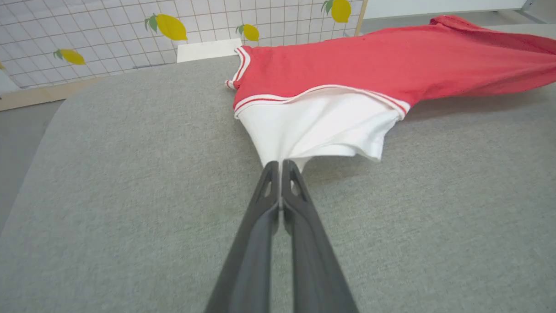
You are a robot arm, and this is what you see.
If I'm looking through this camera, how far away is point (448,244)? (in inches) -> Roughly 6.8 in.
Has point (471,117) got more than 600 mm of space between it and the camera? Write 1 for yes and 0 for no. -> 0
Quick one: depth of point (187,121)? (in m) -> It's roughly 0.246 m from the lens.
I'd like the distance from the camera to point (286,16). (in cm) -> Estimated at 77.1 cm.
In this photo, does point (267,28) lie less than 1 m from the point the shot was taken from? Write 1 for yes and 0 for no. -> 1
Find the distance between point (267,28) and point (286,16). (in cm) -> approx 7.5 cm
